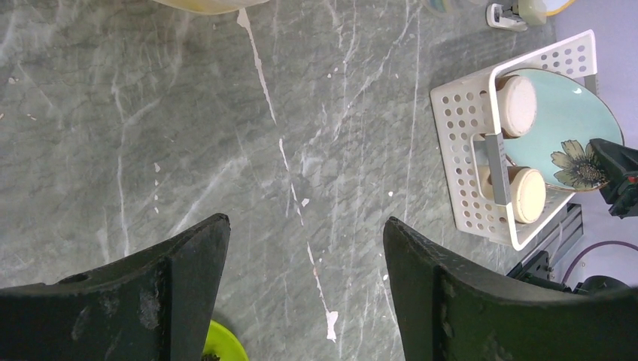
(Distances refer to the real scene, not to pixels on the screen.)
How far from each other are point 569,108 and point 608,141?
0.065m

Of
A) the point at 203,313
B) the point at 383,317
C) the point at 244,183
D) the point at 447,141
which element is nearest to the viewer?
the point at 203,313

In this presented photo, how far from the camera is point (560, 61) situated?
49.6cm

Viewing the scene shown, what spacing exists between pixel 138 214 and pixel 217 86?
11.1 cm

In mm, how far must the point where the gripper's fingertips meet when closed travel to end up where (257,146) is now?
140

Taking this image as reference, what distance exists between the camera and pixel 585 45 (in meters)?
0.466

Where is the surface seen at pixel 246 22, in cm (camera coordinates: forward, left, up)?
(26.1, 5.8, 12.9)

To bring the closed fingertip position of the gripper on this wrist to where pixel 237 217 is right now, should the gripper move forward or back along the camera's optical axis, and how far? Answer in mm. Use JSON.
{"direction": "forward", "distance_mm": 118}

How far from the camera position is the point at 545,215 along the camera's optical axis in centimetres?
41.7

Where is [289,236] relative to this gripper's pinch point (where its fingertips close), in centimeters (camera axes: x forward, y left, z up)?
(14.7, 2.0, -3.2)

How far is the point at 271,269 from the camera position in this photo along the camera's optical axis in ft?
0.945

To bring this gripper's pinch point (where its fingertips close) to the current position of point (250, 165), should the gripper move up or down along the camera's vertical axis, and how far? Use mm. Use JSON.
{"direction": "up", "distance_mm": 32}

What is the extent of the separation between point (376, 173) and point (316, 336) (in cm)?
17.8

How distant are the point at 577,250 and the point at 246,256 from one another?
2.501ft

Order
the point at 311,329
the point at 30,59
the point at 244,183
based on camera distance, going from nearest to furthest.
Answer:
the point at 30,59 → the point at 244,183 → the point at 311,329

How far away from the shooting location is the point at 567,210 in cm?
68.9

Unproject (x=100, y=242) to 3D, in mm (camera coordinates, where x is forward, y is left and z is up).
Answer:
(214, 145, -40)

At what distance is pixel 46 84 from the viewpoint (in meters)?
0.194

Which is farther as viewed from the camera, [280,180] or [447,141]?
[447,141]

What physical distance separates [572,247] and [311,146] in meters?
0.686

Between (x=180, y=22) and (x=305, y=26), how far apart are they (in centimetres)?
10.8

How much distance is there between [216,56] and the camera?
0.249m

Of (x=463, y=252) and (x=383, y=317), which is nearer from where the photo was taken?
(x=383, y=317)

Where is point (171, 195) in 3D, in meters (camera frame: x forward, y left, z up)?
(0.237, 0.108, -0.010)

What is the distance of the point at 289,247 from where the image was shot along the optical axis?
0.973 feet

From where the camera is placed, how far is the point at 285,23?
0.280 m

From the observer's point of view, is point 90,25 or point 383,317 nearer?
point 90,25
